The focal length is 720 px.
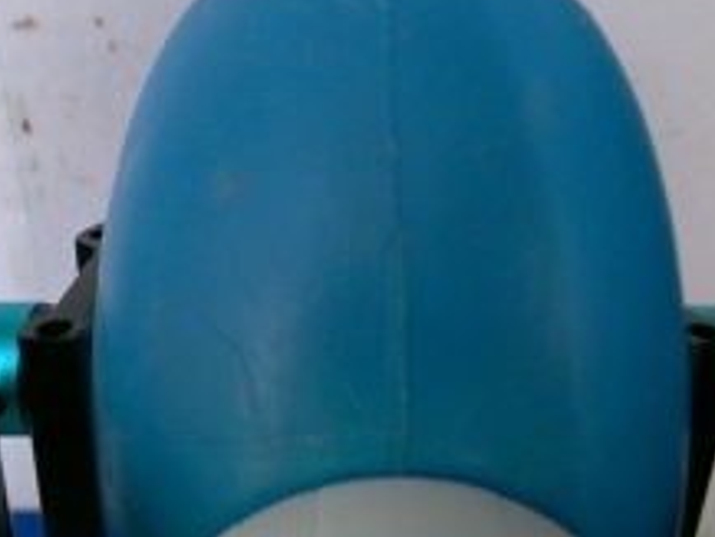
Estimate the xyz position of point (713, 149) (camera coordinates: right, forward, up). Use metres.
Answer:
(0.110, 0.234, 0.037)

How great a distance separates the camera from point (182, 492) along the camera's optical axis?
6.3 centimetres

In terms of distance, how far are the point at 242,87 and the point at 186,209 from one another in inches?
0.54

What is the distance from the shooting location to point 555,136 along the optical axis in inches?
2.83

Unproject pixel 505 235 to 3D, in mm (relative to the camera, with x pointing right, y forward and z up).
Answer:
(14, 68, 3)

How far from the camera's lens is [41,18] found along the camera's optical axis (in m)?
0.208

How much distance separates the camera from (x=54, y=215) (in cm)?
23.0

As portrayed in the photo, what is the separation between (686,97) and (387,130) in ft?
0.623

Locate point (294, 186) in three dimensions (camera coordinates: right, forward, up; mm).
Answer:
(-6, 67, 8)

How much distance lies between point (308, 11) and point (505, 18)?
0.021 meters

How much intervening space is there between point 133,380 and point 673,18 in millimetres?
208

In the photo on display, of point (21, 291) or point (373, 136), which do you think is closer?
point (373, 136)

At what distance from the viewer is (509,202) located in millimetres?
69

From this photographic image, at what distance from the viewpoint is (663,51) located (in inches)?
8.74

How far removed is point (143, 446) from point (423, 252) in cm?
3.2

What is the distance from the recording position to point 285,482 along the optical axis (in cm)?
6.2

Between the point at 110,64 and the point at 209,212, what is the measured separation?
6.69 inches

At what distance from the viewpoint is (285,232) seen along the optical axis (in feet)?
0.216

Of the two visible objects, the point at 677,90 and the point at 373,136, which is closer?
the point at 373,136

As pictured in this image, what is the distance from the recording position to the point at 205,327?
0.213 feet

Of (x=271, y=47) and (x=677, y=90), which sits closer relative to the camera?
(x=271, y=47)
